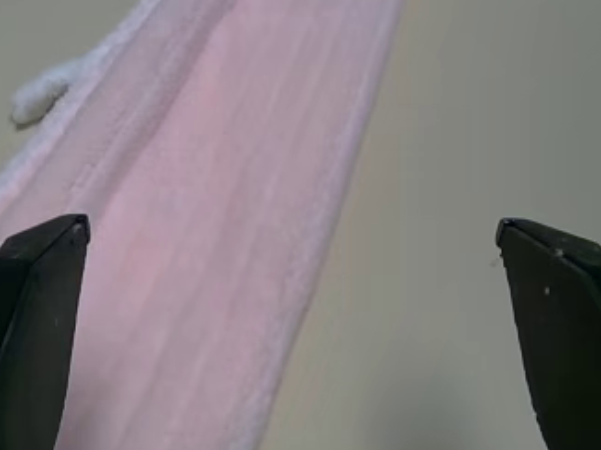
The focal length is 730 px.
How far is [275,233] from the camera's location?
8.27 inches

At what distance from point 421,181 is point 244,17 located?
4.23 inches

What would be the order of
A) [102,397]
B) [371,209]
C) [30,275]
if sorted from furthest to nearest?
1. [371,209]
2. [102,397]
3. [30,275]

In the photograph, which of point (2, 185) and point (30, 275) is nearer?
point (30, 275)

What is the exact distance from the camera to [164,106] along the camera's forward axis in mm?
246

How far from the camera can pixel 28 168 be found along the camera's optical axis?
0.745 feet

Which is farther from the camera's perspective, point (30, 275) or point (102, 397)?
point (102, 397)

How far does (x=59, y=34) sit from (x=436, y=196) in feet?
0.581

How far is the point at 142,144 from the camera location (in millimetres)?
231

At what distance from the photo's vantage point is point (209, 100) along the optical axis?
249 millimetres

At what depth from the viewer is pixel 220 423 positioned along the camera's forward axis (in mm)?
173

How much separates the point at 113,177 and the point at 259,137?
4.9 centimetres

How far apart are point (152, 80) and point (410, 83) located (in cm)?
9.3

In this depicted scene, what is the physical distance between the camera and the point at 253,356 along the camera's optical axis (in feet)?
0.609

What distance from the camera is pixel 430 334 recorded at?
0.641 ft

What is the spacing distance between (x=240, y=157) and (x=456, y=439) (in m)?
0.104

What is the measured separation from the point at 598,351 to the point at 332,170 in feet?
0.466

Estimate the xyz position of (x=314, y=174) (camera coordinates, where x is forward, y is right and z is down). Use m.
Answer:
(0.226, 0.004, -0.015)

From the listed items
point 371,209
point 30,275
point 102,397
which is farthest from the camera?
point 371,209

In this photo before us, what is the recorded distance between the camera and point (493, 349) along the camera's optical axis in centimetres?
19.2

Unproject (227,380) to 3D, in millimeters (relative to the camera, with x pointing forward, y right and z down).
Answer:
(180, -18, 38)

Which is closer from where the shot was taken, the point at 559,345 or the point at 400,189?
the point at 559,345

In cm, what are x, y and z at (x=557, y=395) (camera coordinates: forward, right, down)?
(10.3, 3.4, 2.3)
